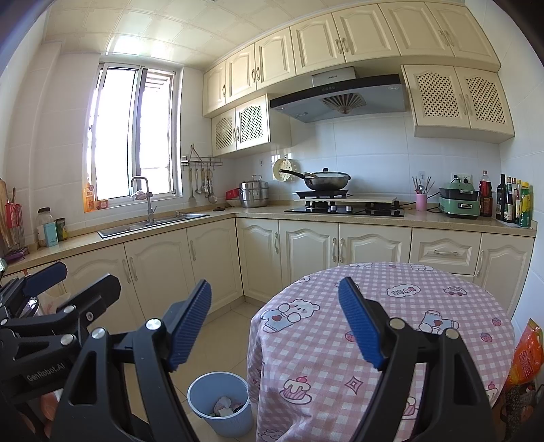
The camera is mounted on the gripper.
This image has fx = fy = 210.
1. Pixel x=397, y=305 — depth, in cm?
37.5cm
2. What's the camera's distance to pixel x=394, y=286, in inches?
18.0in
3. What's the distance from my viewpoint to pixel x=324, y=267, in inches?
47.7in
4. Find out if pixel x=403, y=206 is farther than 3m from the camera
no
